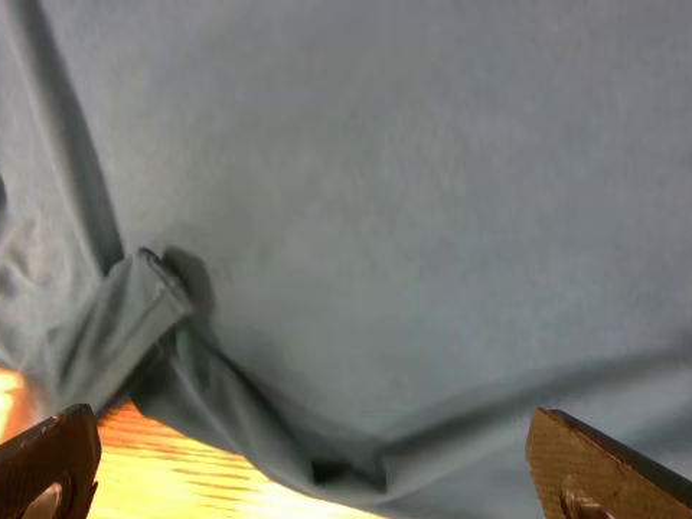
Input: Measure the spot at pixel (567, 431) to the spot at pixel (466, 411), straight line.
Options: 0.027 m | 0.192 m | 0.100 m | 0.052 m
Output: 0.192 m
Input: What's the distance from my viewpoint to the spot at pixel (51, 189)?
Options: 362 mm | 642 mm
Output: 362 mm
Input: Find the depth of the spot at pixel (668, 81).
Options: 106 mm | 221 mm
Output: 221 mm
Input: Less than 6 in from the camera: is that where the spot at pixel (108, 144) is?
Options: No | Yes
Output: No
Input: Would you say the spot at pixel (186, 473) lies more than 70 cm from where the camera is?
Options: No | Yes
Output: No
